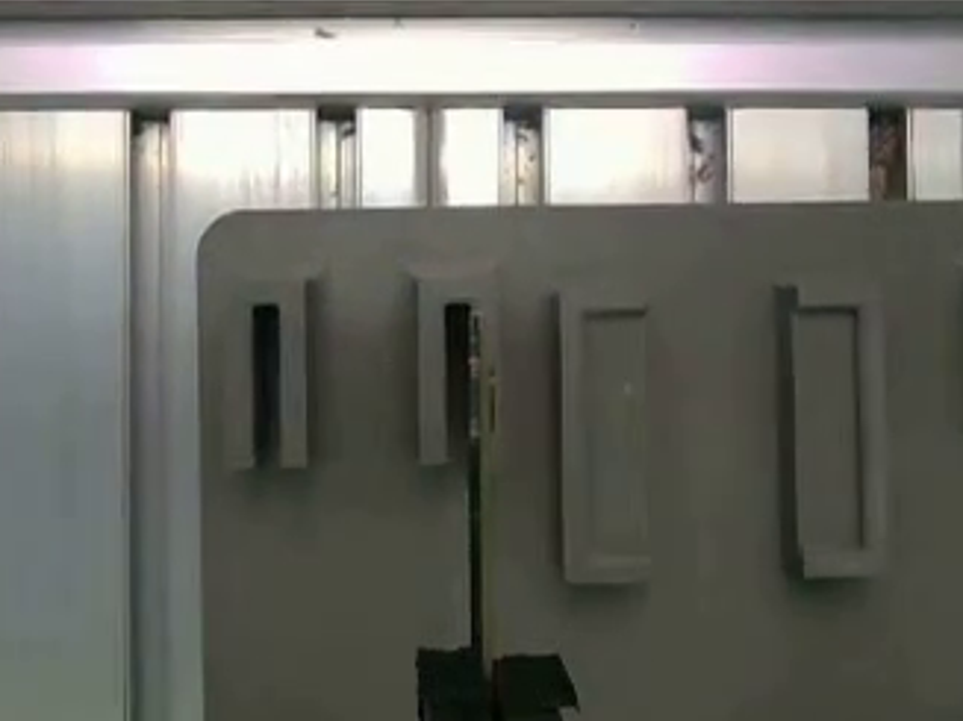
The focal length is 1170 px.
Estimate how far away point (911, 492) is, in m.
0.243
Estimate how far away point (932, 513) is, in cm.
24.3
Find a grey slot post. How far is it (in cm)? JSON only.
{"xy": [831, 331], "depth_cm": 23.5}
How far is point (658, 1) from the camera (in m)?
0.253
